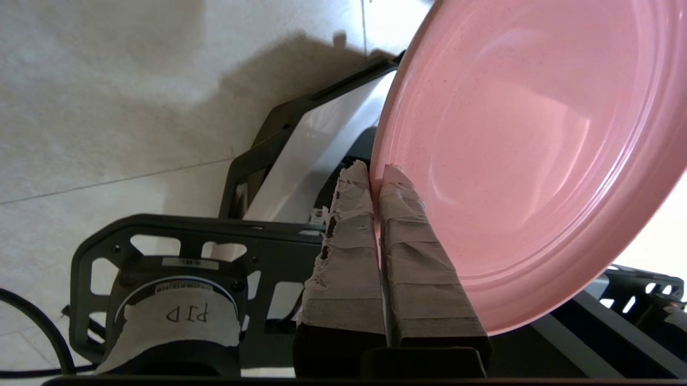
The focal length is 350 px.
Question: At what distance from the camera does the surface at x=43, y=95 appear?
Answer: About 60.0 centimetres.

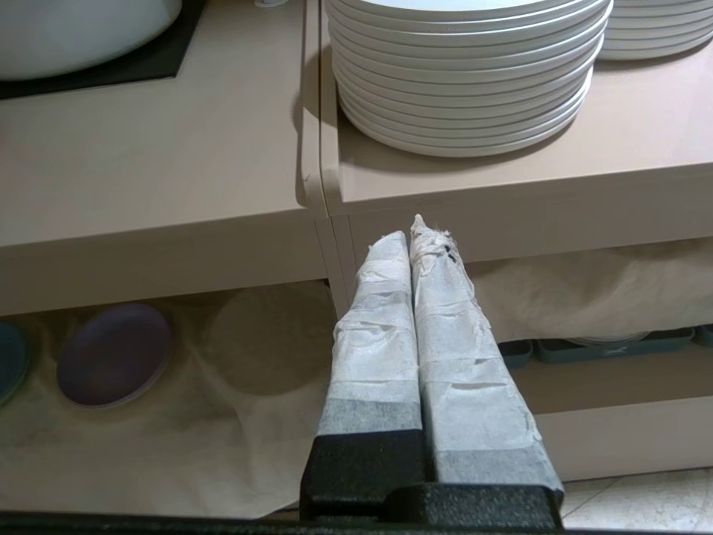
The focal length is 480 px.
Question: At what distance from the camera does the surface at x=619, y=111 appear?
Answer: About 43.5 centimetres.

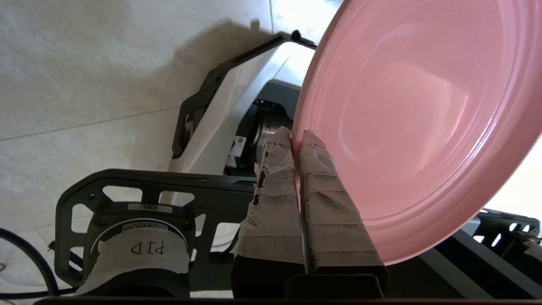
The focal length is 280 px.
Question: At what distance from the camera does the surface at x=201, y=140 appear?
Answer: About 66.6 centimetres.

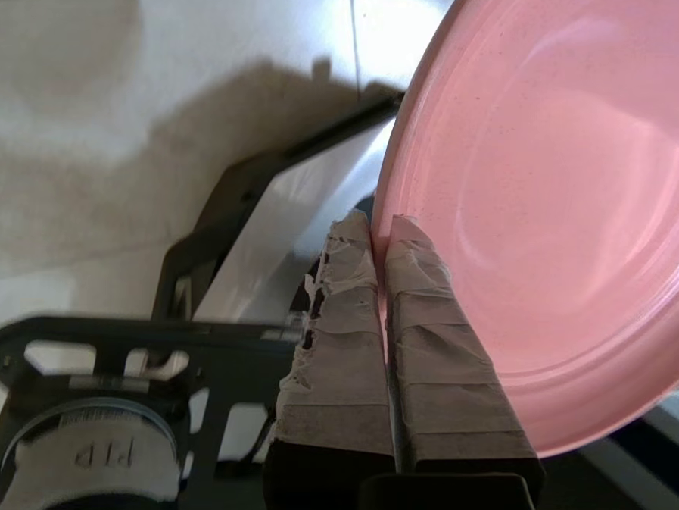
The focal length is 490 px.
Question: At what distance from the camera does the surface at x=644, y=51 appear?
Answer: About 14.2 centimetres.

